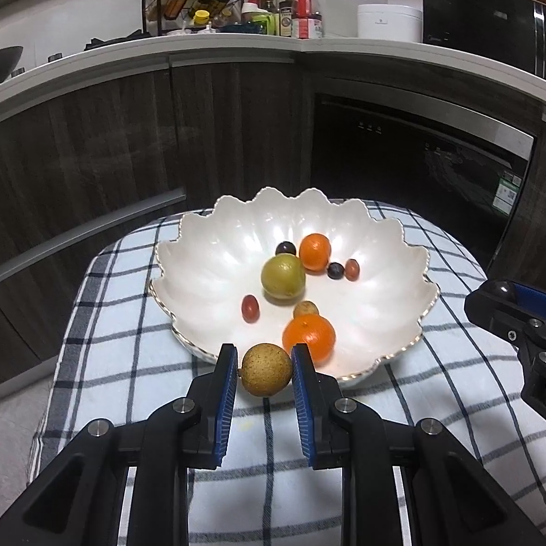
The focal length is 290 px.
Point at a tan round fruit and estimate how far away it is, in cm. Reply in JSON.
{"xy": [265, 371], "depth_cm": 10.9}
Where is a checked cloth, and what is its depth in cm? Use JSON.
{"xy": [270, 511], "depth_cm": 15.5}
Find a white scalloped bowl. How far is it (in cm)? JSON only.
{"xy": [211, 266], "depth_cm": 33.5}
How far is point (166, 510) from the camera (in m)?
0.040
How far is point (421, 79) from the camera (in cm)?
42.5
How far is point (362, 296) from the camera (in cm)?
31.4
